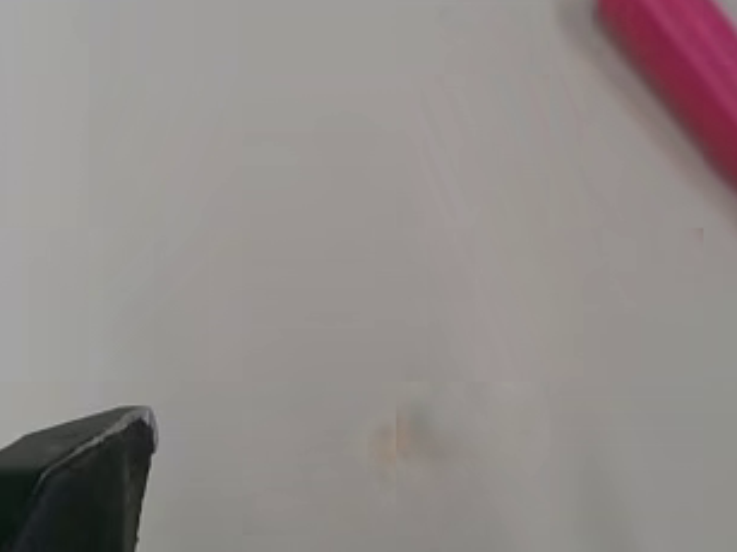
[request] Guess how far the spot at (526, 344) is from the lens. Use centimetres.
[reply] roughly 21.7 centimetres
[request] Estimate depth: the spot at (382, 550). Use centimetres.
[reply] roughly 19.8 centimetres
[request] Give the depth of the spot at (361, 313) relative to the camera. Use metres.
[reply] roughly 0.216 metres
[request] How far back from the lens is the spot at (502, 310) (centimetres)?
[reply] roughly 21.9 centimetres
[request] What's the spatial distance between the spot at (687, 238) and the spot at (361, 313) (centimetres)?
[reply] roughly 8.4 centimetres
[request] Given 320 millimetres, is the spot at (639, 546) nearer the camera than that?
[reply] yes
